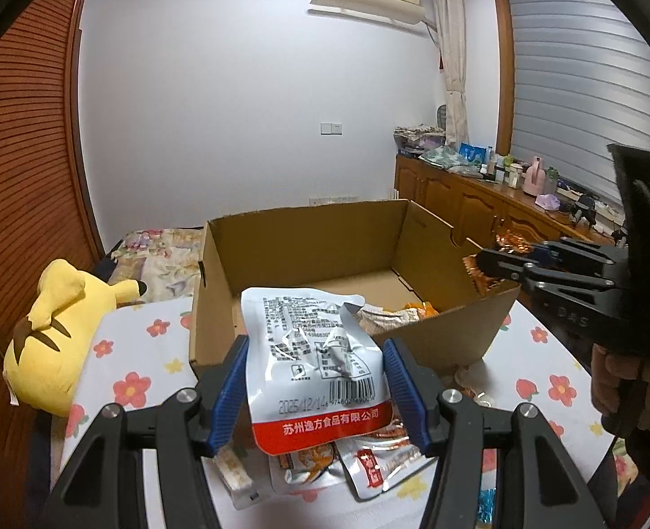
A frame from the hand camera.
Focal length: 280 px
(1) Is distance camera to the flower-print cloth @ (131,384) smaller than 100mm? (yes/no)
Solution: No.
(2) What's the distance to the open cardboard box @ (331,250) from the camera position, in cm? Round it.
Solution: 41cm.
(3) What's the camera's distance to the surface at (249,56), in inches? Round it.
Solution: 57in.
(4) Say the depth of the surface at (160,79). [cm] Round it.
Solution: 132cm.
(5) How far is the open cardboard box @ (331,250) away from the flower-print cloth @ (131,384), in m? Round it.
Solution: 0.33m.
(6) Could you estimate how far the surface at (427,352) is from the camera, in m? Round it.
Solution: 0.22m.
